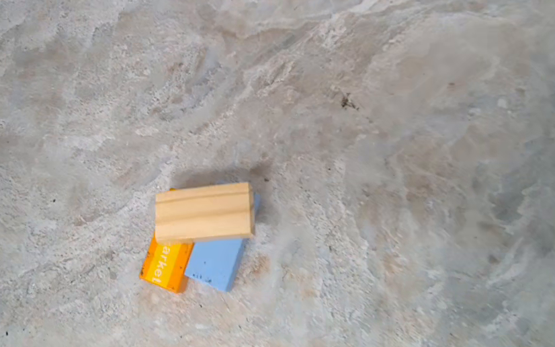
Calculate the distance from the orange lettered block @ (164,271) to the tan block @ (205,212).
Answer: about 1.8 in
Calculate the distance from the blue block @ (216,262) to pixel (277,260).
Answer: about 1.5 in
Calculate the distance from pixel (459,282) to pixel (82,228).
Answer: about 9.7 in
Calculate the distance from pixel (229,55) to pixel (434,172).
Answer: about 6.2 in
